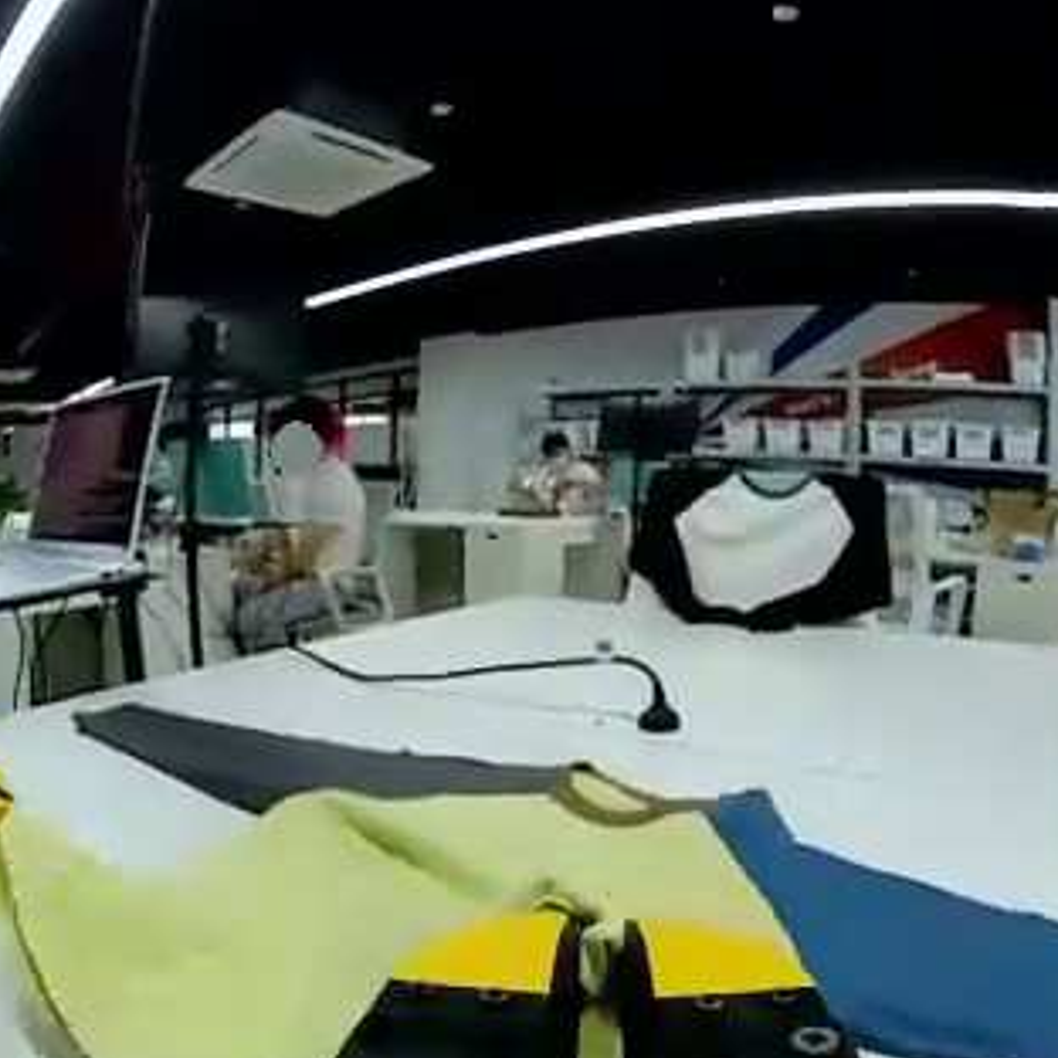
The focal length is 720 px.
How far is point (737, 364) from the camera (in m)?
5.434
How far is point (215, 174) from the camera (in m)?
2.634
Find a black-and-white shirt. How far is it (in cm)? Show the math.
Position in the image: (751, 551)
Endpoints: (636, 541), (887, 557)
Size in the image = √((887 - 636)² + (557 - 541)²) = 252 px
Physical size ≈ 45.2 cm
Depth = focal length · physical size / size in the image = 720 · 45.2 / 252 = 129.1 cm
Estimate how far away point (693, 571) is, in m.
1.250
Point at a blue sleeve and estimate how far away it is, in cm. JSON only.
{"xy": [944, 981], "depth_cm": 26.2}
